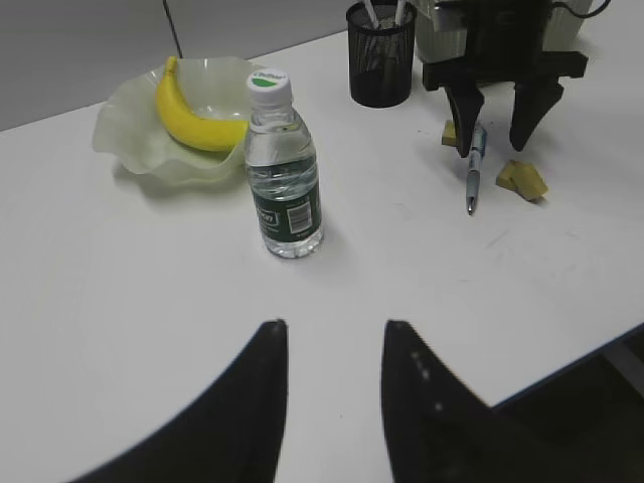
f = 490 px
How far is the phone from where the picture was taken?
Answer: Not in the image.
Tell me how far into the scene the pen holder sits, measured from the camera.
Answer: 56.4 cm.
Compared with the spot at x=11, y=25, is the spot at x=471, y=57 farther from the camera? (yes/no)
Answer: No.
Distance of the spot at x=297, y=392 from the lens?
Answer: 36.7 cm.
